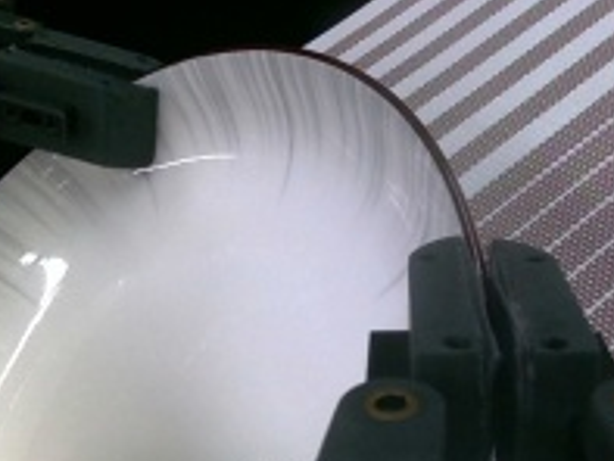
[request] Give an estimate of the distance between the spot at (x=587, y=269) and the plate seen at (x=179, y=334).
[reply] ~0.119 meters
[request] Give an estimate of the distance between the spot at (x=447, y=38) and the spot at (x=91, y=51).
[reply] ~0.161 meters
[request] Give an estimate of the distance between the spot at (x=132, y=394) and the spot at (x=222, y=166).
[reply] ~0.068 meters
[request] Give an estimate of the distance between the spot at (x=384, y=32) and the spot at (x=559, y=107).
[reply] ~0.112 meters
